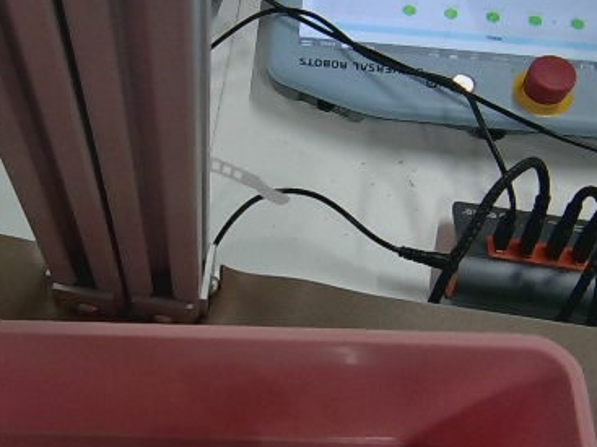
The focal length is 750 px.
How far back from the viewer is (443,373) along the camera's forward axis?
246 mm

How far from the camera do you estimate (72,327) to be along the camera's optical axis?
0.713 feet

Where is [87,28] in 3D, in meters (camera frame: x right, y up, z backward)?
(-0.049, 0.045, -0.173)

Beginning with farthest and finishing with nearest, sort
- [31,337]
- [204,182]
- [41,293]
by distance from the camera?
1. [41,293]
2. [204,182]
3. [31,337]

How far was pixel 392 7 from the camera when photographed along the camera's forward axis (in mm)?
539

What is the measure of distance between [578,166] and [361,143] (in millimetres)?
143

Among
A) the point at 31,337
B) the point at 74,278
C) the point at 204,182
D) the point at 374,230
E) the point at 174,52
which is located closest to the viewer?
the point at 174,52

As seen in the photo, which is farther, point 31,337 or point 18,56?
point 31,337

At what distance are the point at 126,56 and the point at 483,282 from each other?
12.10 inches

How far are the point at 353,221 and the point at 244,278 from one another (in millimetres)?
130

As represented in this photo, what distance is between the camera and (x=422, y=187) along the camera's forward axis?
50.5cm

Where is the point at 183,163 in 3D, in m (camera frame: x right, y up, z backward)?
(-0.033, 0.017, -0.217)

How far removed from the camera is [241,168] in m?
0.499

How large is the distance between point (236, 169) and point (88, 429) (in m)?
0.240

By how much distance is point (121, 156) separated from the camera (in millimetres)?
217

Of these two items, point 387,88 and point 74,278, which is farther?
point 387,88

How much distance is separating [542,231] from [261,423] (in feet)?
0.807

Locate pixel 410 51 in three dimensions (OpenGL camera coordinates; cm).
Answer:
(7.3, 11.4, -52.0)

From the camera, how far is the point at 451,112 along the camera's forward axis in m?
0.494

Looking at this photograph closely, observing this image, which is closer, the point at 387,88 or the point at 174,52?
the point at 174,52

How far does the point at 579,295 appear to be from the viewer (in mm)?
396

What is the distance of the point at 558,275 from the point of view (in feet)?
1.462

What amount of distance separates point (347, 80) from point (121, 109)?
317mm
